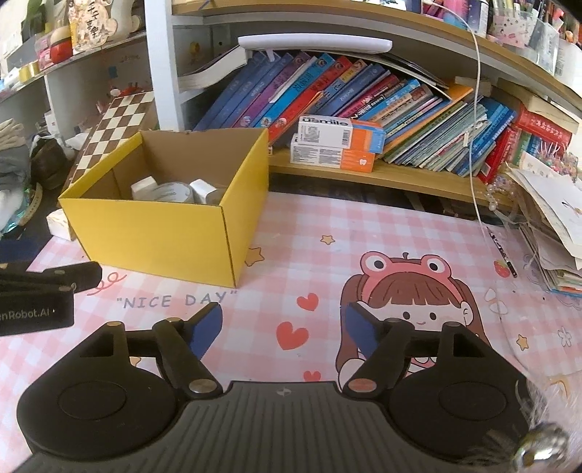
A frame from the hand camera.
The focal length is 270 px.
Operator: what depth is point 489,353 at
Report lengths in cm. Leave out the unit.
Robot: 6.0
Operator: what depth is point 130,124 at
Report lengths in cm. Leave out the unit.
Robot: 41.5
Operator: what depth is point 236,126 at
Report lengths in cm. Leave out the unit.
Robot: 48.0
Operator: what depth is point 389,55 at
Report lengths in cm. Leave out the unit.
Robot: 36.9
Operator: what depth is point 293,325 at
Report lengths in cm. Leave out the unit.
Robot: 28.1
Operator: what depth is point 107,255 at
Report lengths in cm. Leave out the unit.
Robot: 31.4
